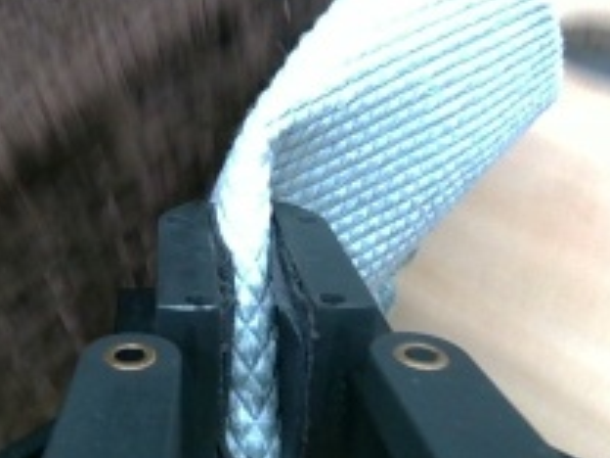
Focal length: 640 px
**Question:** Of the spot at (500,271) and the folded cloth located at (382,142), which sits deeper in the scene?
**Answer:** That would be the spot at (500,271).

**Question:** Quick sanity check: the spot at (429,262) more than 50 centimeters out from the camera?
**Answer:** No.

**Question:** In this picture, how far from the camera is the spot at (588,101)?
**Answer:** It's 28.7 centimeters away.

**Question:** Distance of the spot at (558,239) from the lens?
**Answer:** Roughly 23.8 centimeters from the viewpoint.

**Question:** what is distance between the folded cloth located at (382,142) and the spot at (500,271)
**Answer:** approx 11.6 centimeters

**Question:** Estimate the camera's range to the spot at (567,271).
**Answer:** The spot at (567,271) sits about 22.9 centimeters away.

